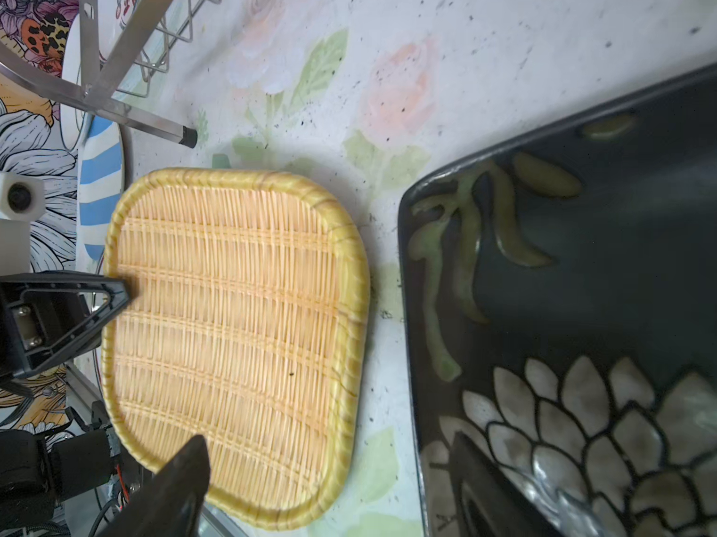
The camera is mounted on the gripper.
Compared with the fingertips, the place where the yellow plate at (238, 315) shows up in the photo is higher.
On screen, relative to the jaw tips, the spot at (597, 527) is lower.
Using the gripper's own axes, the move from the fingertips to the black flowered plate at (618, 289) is 9.3 cm right, 3.6 cm up and 2.7 cm forward.
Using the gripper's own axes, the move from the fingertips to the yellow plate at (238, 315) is 6.1 cm left, 3.1 cm down and 11.0 cm forward.
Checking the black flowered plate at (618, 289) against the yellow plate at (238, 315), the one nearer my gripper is the black flowered plate.
